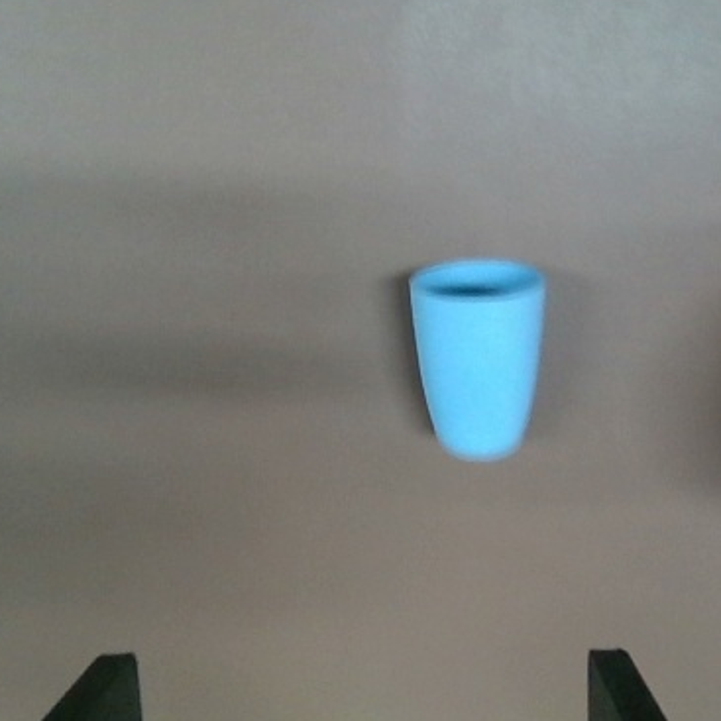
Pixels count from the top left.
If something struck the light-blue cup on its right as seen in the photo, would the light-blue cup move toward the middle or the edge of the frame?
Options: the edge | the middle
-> the middle
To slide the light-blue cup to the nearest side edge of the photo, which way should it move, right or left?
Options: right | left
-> right
